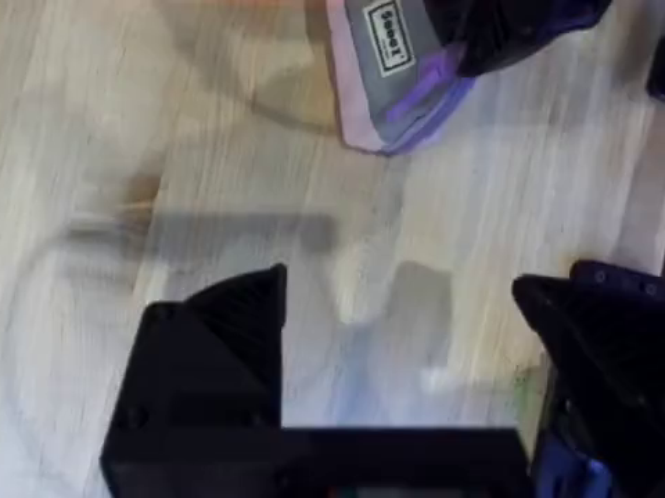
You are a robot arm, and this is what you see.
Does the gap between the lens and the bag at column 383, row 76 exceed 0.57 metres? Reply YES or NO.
NO

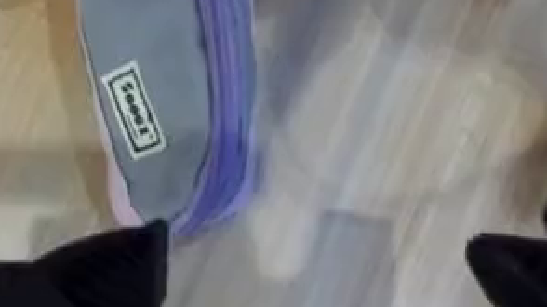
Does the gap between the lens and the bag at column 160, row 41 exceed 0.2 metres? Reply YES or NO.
YES

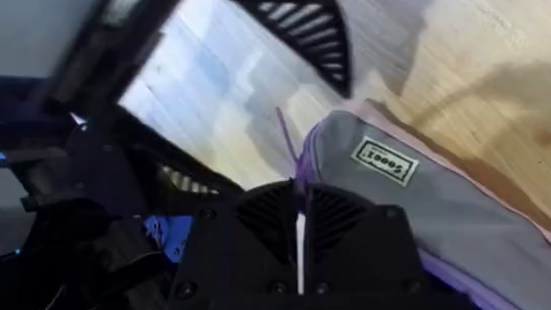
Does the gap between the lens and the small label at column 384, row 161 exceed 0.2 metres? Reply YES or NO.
YES

